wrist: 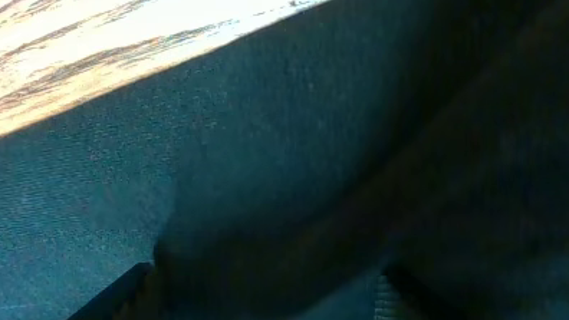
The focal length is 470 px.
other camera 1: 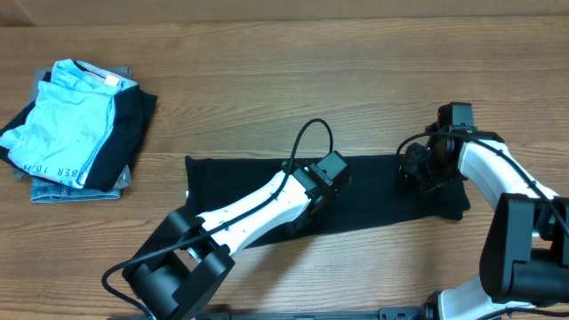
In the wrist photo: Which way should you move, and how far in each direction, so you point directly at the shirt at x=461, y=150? right by 3.7 centimeters, up by 2.9 centimeters
